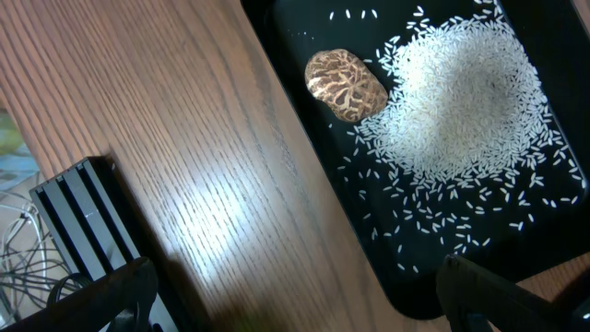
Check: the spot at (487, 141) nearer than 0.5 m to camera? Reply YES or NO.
YES
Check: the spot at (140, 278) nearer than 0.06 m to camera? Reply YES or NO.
NO
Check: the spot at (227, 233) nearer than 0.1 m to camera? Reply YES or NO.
NO
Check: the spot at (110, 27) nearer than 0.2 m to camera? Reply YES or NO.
NO
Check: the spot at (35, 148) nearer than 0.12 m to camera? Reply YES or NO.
NO
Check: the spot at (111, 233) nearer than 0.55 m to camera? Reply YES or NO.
YES
